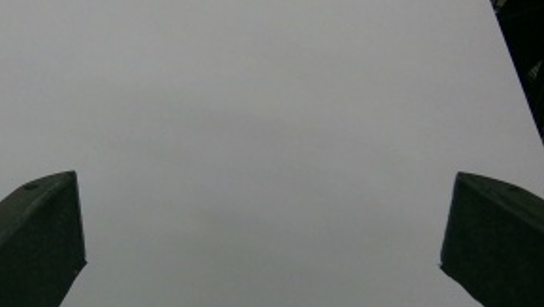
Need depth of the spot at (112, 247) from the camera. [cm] 14.0 cm or so.
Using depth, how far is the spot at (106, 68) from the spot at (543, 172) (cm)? Around 22.5 cm.
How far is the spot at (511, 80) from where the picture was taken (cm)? Somewhere near 26.6 cm.
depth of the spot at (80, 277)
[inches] About 5.1 in.
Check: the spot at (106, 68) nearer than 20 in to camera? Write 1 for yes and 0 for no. 1
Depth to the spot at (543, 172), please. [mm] That's 224 mm.
